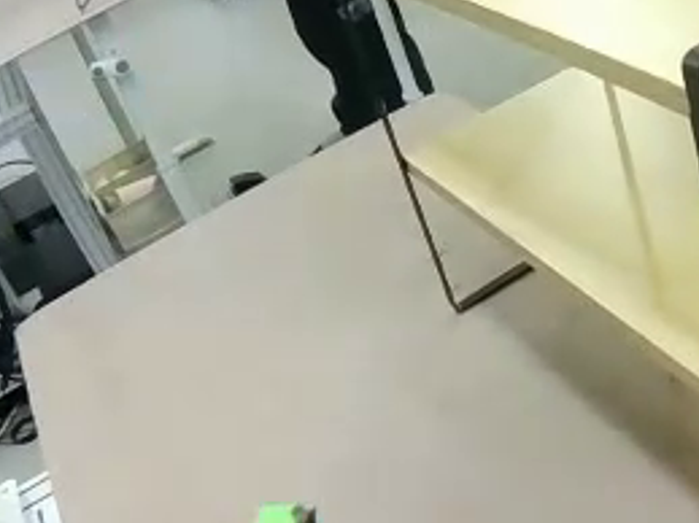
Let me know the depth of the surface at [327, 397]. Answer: It's about 0.856 m away.
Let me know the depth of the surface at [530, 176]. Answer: It's about 0.703 m away.
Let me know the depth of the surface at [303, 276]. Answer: It's about 1.029 m away.
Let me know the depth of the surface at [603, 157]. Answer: It's about 0.675 m away.
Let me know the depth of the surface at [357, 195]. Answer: It's about 1.112 m away.
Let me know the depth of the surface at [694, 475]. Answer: It's about 0.624 m away.
